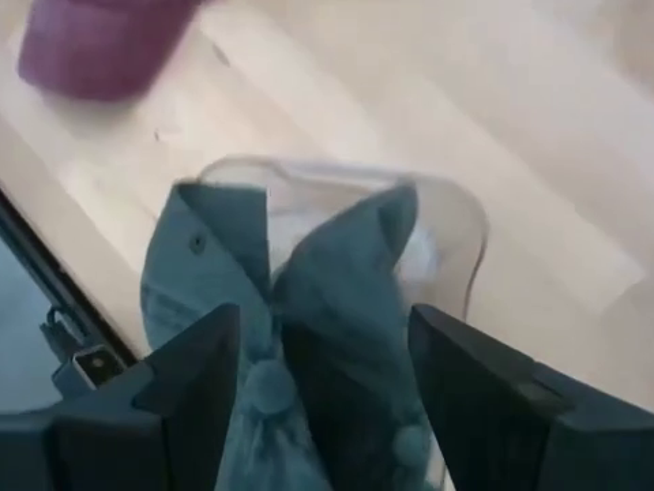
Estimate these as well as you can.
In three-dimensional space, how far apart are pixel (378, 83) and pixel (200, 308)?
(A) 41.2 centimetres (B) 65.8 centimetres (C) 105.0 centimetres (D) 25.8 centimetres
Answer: D
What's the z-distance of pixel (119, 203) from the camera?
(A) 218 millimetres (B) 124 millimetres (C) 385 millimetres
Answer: C
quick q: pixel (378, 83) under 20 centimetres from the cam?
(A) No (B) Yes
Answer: A
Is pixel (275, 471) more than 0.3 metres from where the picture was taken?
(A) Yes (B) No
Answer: B
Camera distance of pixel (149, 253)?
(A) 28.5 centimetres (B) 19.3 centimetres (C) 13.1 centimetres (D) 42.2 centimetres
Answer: B
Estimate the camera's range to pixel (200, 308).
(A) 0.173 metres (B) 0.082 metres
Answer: A
